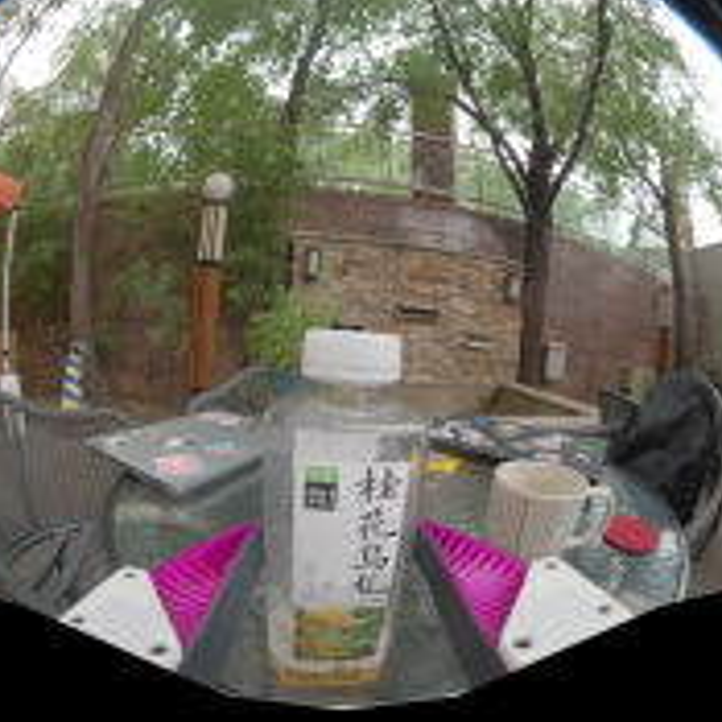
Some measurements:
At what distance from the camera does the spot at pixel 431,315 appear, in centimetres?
Roughly 356.5 cm.
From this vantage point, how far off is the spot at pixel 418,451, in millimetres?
The depth is 127 mm.
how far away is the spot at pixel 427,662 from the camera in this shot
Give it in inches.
About 6.2 in.
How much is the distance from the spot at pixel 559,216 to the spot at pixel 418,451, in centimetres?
Just about 457.5 cm.
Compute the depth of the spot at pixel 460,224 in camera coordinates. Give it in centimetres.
Its depth is about 354.5 cm.
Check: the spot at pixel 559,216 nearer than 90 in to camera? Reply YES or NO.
NO.
